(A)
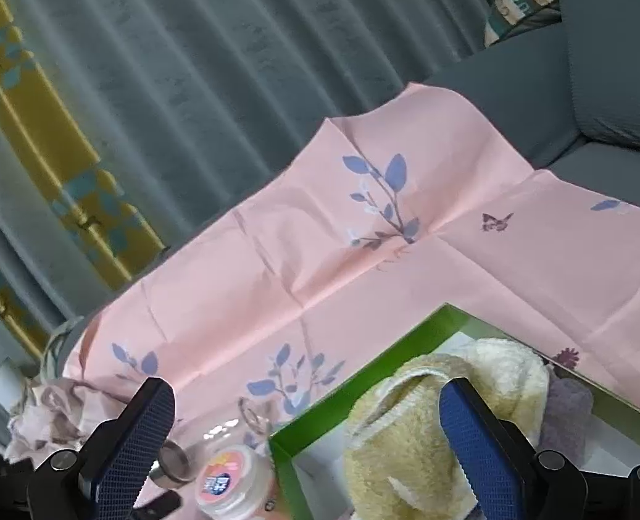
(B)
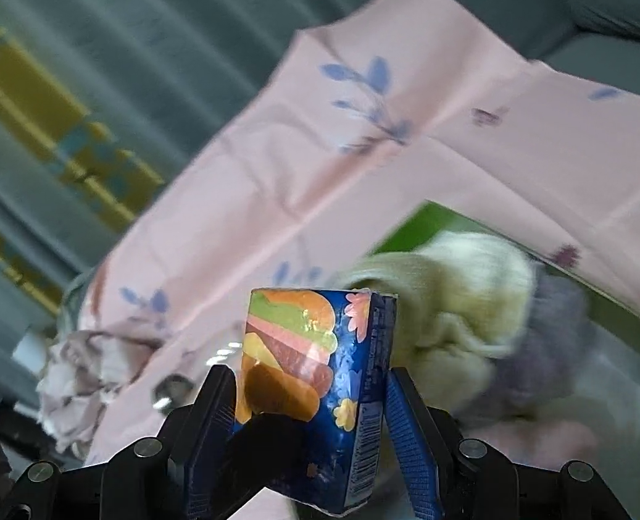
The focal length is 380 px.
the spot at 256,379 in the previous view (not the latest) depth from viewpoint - 53 centimetres
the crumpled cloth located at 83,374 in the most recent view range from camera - 68 centimetres
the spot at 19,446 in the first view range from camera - 55 centimetres
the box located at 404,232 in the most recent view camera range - 30 centimetres
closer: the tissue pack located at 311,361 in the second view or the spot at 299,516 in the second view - The tissue pack located at 311,361 in the second view
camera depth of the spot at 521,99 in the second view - 44 centimetres
